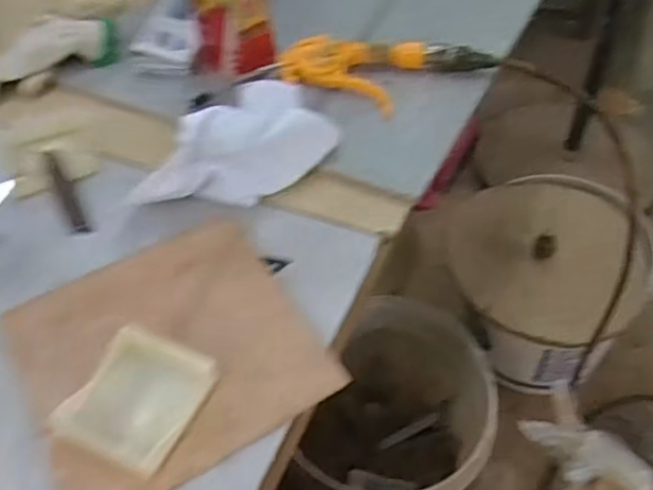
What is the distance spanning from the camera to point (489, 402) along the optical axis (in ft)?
2.939

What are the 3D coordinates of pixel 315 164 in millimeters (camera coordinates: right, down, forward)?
(-9, -66, 545)

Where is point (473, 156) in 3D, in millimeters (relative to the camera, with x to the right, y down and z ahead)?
(368, -222, 1652)

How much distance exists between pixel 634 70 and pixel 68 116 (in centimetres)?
179.9

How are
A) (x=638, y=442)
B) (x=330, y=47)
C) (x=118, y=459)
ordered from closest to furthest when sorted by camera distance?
(x=118, y=459) < (x=330, y=47) < (x=638, y=442)

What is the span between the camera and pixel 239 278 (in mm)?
485

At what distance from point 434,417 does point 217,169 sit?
67.8 cm

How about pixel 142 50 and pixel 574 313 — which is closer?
pixel 142 50

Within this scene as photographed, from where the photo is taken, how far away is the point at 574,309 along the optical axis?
0.985m

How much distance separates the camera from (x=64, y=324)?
46.7 centimetres

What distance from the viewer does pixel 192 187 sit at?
1.689ft

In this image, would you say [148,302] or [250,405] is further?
[148,302]

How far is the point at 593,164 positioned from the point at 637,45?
0.697 meters

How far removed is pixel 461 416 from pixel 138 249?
0.657 m

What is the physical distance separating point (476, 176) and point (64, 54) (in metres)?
1.197

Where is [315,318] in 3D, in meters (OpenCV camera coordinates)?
(-0.008, 0.051, 0.457)

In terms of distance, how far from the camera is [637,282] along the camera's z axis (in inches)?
40.39

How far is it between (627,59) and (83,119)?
181.4cm

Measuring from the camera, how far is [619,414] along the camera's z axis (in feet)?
3.828

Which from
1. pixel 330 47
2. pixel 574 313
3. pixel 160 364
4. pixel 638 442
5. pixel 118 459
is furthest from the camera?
pixel 638 442

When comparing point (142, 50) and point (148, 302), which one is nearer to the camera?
point (148, 302)

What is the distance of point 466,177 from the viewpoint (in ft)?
5.463

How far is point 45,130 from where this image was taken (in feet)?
1.987
